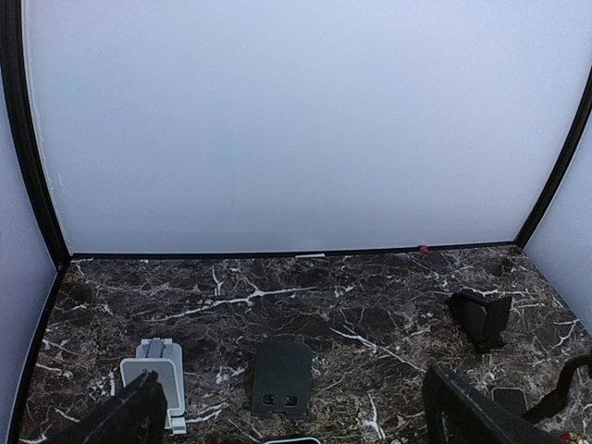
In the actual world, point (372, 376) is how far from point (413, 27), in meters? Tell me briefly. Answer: Taking depth into account, point (372, 376) and point (413, 27) are 0.538m apart.
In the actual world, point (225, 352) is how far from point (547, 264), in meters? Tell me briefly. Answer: Taking depth into account, point (225, 352) and point (547, 264) are 0.897m apart.
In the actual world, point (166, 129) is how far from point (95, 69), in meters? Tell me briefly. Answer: Taking depth into account, point (166, 129) and point (95, 69) are 0.149m apart.
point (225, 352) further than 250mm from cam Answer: Yes
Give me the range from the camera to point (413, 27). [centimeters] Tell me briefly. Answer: Point (413, 27) is at a depth of 41.1cm.
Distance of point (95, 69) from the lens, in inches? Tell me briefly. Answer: The range from the camera to point (95, 69) is 14.4in.
